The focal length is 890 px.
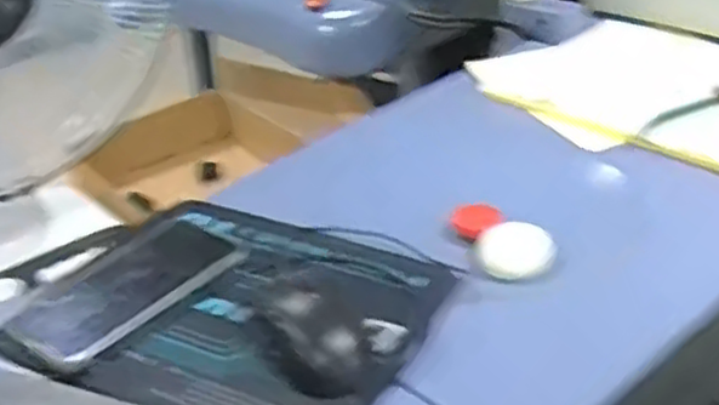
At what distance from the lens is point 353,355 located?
535mm

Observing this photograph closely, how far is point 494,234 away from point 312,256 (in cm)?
14.6

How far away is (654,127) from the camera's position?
30.14 inches

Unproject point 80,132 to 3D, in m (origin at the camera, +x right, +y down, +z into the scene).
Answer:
(-0.319, -0.080, 0.993)

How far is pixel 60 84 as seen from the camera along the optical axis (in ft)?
3.102

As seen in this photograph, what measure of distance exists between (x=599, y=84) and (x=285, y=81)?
66.6cm

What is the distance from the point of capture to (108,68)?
3.194 ft

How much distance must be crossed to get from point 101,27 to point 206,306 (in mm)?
474

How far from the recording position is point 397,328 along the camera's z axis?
56.7cm

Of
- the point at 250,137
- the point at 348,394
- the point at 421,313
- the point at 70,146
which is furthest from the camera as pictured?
the point at 250,137

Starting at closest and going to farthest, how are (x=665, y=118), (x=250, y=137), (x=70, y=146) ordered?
(x=665, y=118) → (x=70, y=146) → (x=250, y=137)

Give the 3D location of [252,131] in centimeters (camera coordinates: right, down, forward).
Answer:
(-17.1, -11.3, 139.9)

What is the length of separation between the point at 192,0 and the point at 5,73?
869 mm

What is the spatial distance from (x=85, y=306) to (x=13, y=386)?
99mm

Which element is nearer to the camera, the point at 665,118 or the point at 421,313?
the point at 421,313

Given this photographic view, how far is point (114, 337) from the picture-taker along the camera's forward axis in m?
0.565

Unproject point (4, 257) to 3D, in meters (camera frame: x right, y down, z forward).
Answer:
(-0.455, 0.070, 1.114)

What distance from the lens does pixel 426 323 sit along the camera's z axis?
0.577 m

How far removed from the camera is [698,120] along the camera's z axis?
0.774m

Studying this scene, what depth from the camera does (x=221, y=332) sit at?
578 millimetres

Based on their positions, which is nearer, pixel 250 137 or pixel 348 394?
pixel 348 394

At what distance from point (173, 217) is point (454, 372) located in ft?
0.880

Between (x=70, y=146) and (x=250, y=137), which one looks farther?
(x=250, y=137)
